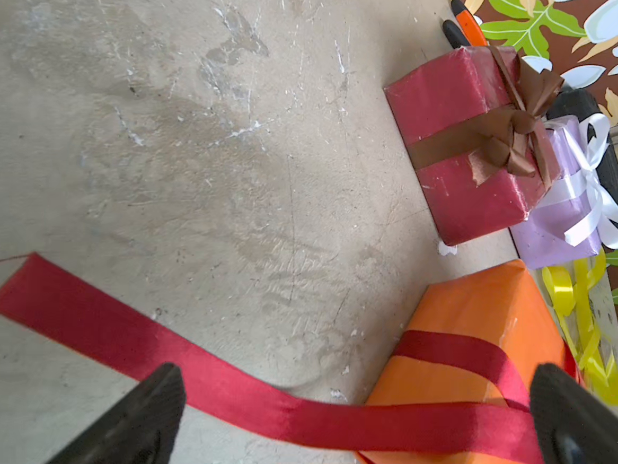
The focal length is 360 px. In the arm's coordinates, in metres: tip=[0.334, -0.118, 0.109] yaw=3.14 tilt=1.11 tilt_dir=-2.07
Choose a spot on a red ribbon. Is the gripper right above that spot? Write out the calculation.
Red ribbon: at (45, 298)
Spot straight below the gripper: (211, 377)
Error right in the image ≈ -0.065 m
Error up in the image ≈ 0.025 m
Image right, in the arm's axes = (cos(yaw), sin(yaw)) = (cos(3.14), sin(3.14)) = (-1.000, 0.002)
Image up, in the arm's axes = (-sin(yaw), cos(yaw)) = (-0.002, -1.000)
Move = error right × image right + error up × image up = -0.065 × (-1.000, 0.002) + 0.025 × (-0.002, -1.000) = (0.065, -0.025) m
Target = tip + move = (0.334, -0.118) + (0.065, -0.025) = (0.399, -0.143) m
Distance to move = √(0.065² + (-0.025)²) = 0.070 m
Lined up (within 0.02 m)? 0.070 ≥ 0.02, so no
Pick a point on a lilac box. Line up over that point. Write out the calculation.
Lilac box: at (543, 250)
Spot straight below the gripper: (211, 377)
Error right in the image ≈ 0.336 m
Error up in the image ≈ 0.110 m
Image right, in the arm's axes = (cos(yaw), sin(yaw)) = (cos(3.14), sin(3.14)) = (-1.000, 0.002)
Image up, in the arm's axes = (-sin(yaw), cos(yaw)) = (-0.002, -1.000)
Move = error right × image right + error up × image up = 0.336 × (-1.000, 0.002) + 0.110 × (-0.002, -1.000) = (-0.336, -0.109) m
Target = tip + move = (0.334, -0.118) + (-0.336, -0.109) = (-0.002, -0.227) m
Distance to move = √((-0.336)² + (-0.109)²) = 0.353 m
Lined up to begin with (within 0.02 m)? 0.353 ≥ 0.02, so no
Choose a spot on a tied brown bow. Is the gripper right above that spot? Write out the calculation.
Tied brown bow: at (494, 137)
Spot straight below the gripper: (211, 377)
Error right in the image ≈ 0.142 m
Error up in the image ≈ 0.139 m
Image right, in the arm's axes = (cos(yaw), sin(yaw)) = (cos(3.14), sin(3.14)) = (-1.000, 0.002)
Image up, in the arm's axes = (-sin(yaw), cos(yaw)) = (-0.002, -1.000)
Move = error right × image right + error up × image up = 0.142 × (-1.000, 0.002) + 0.139 × (-0.002, -1.000) = (-0.142, -0.139) m
Target = tip + move = (0.334, -0.118) + (-0.142, -0.139) = (0.192, -0.257) m
Distance to move = √((-0.142)² + (-0.139)²) = 0.199 m
Lined up (within 0.02 m)? 0.199 ≥ 0.02, so no
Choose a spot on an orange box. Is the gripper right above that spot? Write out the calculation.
Orange box: at (490, 305)
Spot straight below the gripper: (211, 377)
Error right in the image ≈ 0.139 m
Error up in the image ≈ 0.034 m
Image right, in the arm's axes = (cos(yaw), sin(yaw)) = (cos(3.14), sin(3.14)) = (-1.000, 0.002)
Image up, in the arm's axes = (-sin(yaw), cos(yaw)) = (-0.002, -1.000)
Move = error right × image right + error up × image up = 0.139 × (-1.000, 0.002) + 0.034 × (-0.002, -1.000) = (-0.139, -0.034) m
Target = tip + move = (0.334, -0.118) + (-0.139, -0.034) = (0.195, -0.152) m
Distance to move = √((-0.139)² + (-0.034)²) = 0.143 m
Lined up (within 0.02 m)? 0.143 ≥ 0.02, so no
